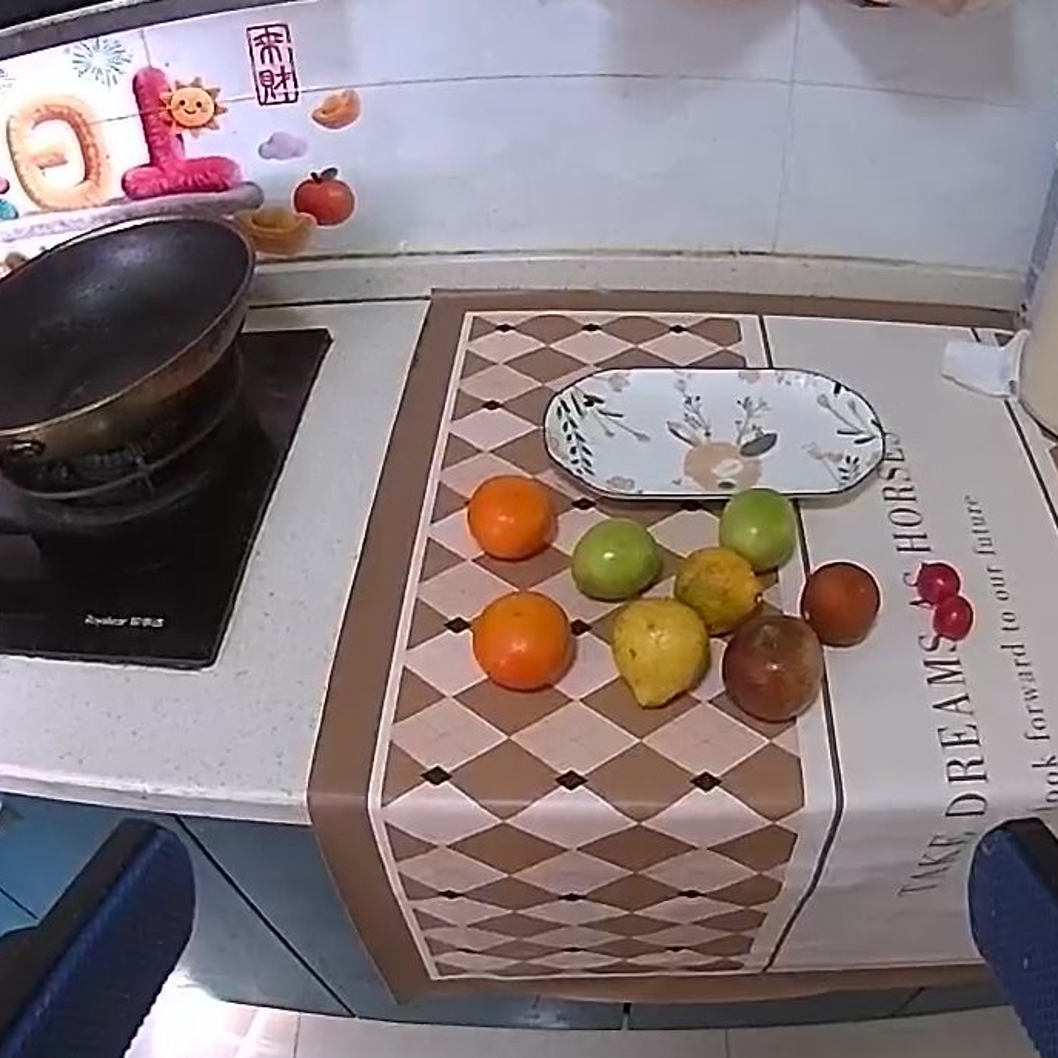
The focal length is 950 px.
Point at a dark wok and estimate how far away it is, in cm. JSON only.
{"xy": [96, 341], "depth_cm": 78.7}
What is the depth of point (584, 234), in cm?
89.9
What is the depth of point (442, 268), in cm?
92.3
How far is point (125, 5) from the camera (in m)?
0.616
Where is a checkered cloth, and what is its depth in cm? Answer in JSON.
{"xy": [585, 781], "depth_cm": 57.3}
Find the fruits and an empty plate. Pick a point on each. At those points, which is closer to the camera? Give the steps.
Fruits: pixel (662, 656), depth ≈ 58.3 cm
Empty plate: pixel (713, 433), depth ≈ 77.9 cm
Compare the depths: 58.3 < 77.9
Closer to the camera: fruits
